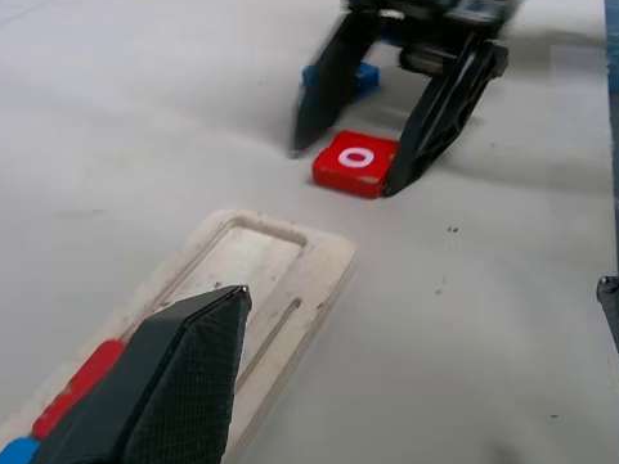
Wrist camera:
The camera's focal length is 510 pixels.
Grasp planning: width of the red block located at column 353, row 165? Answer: Around 30mm across.
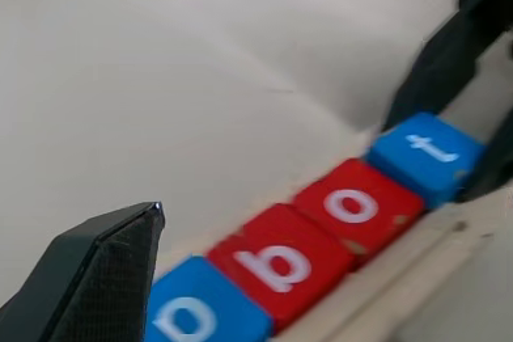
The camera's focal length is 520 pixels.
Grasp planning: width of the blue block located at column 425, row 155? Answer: Around 30mm across.
